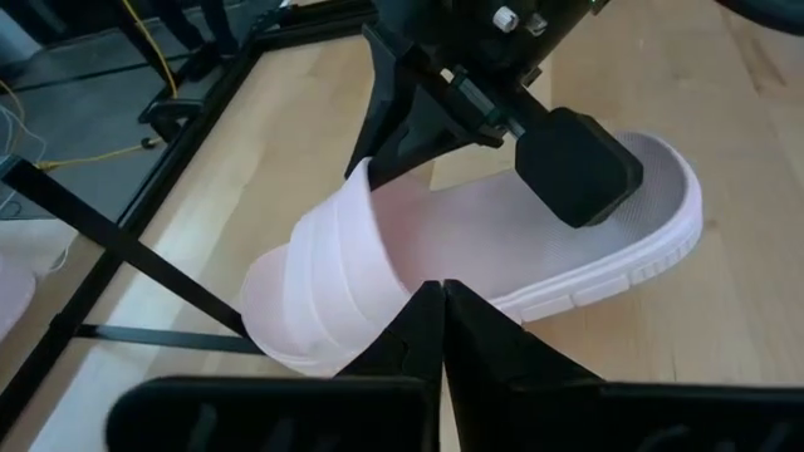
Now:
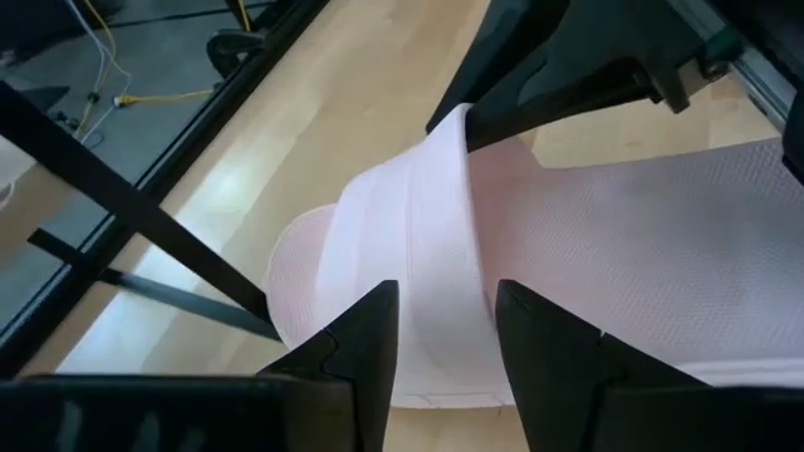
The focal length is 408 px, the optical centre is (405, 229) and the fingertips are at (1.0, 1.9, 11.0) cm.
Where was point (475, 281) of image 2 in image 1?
[393, 279]
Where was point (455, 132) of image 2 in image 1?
[361, 178]
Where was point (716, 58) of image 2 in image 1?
[495, 123]
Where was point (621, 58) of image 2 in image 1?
[444, 129]
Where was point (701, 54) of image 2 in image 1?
[487, 121]
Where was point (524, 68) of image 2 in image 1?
[397, 134]
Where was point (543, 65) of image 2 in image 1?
[407, 132]
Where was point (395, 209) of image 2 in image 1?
[329, 234]
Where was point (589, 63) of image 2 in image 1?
[431, 128]
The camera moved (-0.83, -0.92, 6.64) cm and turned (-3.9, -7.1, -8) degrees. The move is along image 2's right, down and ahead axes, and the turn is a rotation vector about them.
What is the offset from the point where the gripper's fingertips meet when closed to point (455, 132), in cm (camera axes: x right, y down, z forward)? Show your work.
Match in image 1: (361, 178)
Lens distortion: small
Corrected for the turn = (361, 178) rotated by (3.9, 7.1, 8) degrees = (421, 148)
Disparity in x = 421 - 455 = -34 px
Pixels from centre = 421 - 405 = 16 px
Depth = (focal length × move right - pixels from centre × move ahead) / disparity = (408 × (-0.83) - 16 × 6.64) / (-34) = (-338.64 - 106.24) / (-34) = -444.88 / (-34) = 13.1 cm
Right of the camera = (x - centre x) × depth / focal length = (455 - 405) × 13.1 / 408 = 1.6 cm
Down from the camera = (y - centre y) × depth / focal length = (132 - 229) × 13.1 / 408 = -3.1 cm
From the fingertips = (right, down, depth) - fingertips = (1.6, -3.1, 13.1) - (1.0, 1.9, 11.0) = (0.6, -5.0, 2.1) cm
Would closing now pinch that exact spot? no
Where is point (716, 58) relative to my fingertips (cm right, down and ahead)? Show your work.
Match in image 1: (495, 123)
Lens distortion: small
Corrected for the turn = (495, 123) rotated by (3.9, 7.1, 8) degrees = (569, 106)
Disparity in x = 569 - 716 = -147 px
Pixels from centre = 569 - 405 = 164 px
Depth = (focal length × move right - pixels from centre × move ahead) / disparity = (408 × (-0.83) - 164 × 6.64) / (-147) = (-338.64 - 1088.96) / (-147) = -1427.6 / (-147) = 9.7 cm
Right of the camera = (x - centre x) × depth / focal length = (716 - 405) × 9.7 / 408 = 7.4 cm
Down from the camera = (y - centre y) × depth / focal length = (58 - 229) × 9.7 / 408 = -4.1 cm
From the fingertips = (right, down, depth) - fingertips = (7.4, -4.1, 9.7) - (1.0, 1.9, 11.0) = (6.4, -6.0, -1.3) cm
Would closing now pinch that exact spot? no
